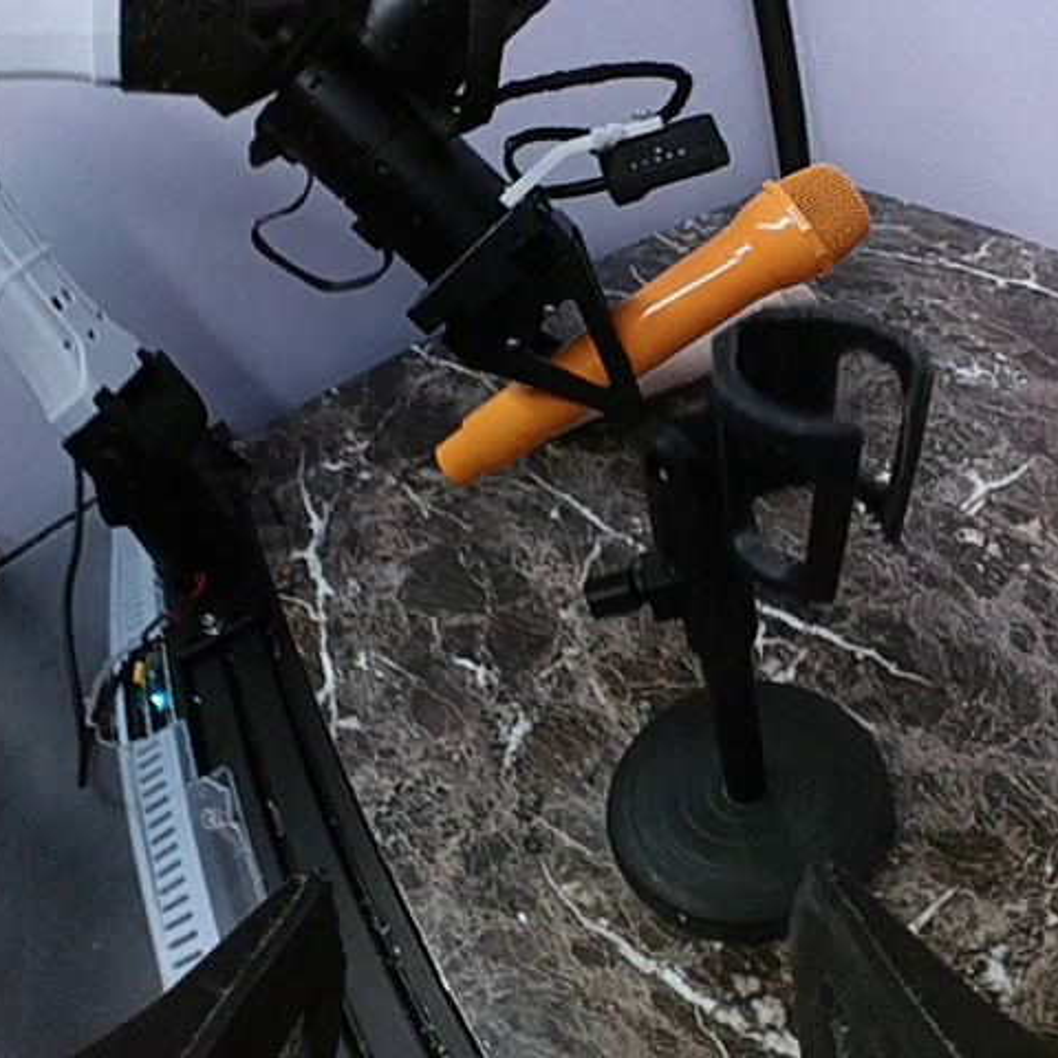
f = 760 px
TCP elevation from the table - 18.8 cm
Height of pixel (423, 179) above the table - 22.1 cm
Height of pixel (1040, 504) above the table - 0.0 cm
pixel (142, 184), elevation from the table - 23.7 cm
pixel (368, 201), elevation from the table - 21.8 cm
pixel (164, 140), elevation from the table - 26.3 cm
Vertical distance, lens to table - 28.7 cm
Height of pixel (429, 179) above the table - 22.1 cm
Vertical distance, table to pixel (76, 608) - 0.0 cm
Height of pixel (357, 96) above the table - 26.1 cm
